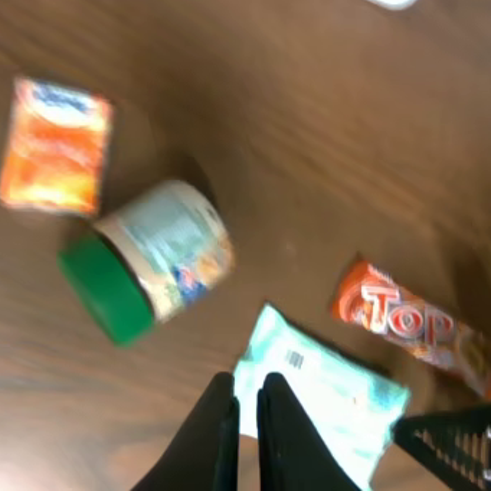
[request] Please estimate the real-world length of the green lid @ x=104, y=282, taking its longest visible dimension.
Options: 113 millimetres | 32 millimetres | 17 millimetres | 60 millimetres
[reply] 60 millimetres
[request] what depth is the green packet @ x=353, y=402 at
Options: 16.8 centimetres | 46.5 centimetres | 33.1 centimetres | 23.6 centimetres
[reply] 33.1 centimetres
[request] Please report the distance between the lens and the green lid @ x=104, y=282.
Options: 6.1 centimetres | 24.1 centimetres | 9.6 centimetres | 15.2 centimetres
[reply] 24.1 centimetres
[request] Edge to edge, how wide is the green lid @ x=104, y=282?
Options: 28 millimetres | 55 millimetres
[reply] 28 millimetres
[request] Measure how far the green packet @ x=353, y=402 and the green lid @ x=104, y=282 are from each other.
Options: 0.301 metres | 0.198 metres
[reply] 0.198 metres
